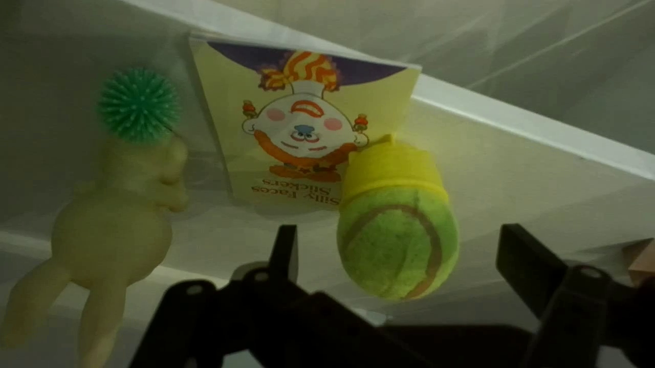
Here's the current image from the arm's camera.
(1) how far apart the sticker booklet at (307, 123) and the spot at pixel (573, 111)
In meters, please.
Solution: About 0.489 m
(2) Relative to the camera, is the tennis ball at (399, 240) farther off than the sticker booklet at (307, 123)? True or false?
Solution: False
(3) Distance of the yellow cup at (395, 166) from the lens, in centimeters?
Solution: About 19.3 cm
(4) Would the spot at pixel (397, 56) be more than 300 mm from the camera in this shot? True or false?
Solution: True
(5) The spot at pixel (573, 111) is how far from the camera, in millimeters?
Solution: About 531 mm
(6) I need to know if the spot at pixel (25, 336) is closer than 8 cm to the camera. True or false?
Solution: False
